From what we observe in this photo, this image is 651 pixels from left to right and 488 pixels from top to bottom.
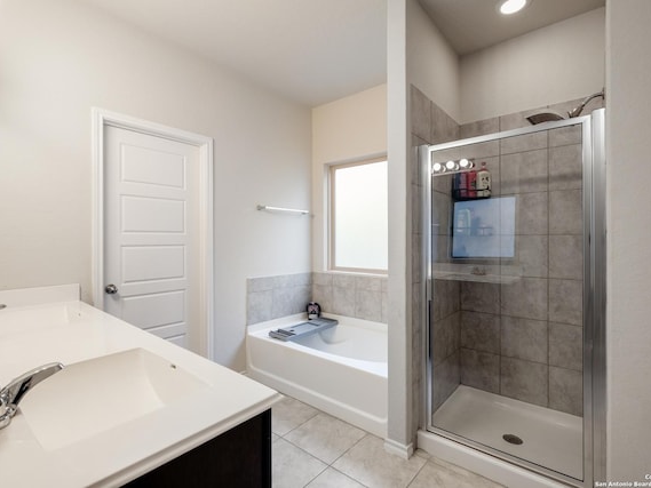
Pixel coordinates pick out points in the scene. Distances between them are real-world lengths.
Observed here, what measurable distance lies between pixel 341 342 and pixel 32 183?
251cm

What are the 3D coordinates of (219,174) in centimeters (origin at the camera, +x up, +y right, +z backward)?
(56, -86, -253)

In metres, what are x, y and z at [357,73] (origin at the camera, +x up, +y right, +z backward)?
(1.45, 0.27, -2.65)

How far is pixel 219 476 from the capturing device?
27.5 inches

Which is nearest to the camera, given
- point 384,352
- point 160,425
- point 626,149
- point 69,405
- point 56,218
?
point 160,425

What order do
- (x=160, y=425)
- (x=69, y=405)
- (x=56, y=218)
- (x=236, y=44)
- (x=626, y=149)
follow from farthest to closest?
(x=236, y=44) > (x=56, y=218) > (x=626, y=149) > (x=69, y=405) > (x=160, y=425)

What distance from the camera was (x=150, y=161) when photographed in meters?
2.18

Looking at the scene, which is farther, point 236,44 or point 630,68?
point 236,44

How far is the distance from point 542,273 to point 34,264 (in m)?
3.03

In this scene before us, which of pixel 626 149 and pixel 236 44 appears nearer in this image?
pixel 626 149

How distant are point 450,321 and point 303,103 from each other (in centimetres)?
250

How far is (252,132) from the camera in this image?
109 inches

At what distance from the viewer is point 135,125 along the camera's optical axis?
206 cm

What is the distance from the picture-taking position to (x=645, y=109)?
1037mm

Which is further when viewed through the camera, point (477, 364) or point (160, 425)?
point (477, 364)

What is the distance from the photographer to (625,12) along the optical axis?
1059 millimetres

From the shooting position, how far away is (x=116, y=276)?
2.03 m

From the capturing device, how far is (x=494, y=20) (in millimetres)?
1981

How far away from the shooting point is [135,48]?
6.81 feet

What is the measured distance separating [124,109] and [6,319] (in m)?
1.36

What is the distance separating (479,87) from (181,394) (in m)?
2.68

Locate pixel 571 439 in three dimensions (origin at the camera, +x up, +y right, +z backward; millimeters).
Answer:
(-1138, 1430, -1803)

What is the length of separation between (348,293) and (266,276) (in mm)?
820
